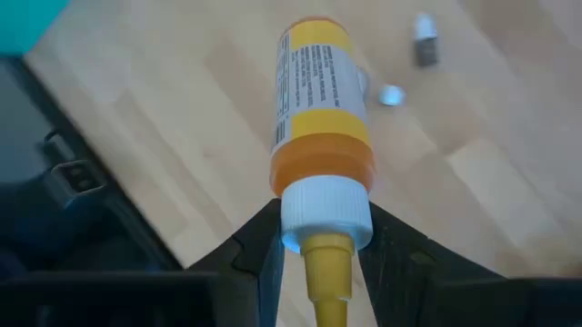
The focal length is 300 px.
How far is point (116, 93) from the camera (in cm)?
35.6
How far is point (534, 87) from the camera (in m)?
0.269
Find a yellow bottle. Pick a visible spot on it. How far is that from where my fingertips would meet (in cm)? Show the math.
Where the fingertips would meet: at (319, 213), depth: about 10.9 cm
Yellow bottle: at (322, 157), depth: about 8.8 cm
Forward = object depth - fingertip depth = 8.8 - 10.9 = -2.1 cm
Right of the fingertips: about -0.1 cm
Down from the fingertips: about -2.0 cm
Total distance = sqrt(forward^2 + right^2 + down^2) = sqrt((-2.1)^2 + (-0.1)^2 + (-2.0)^2) = 2.9 cm
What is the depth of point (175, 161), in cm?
35.6
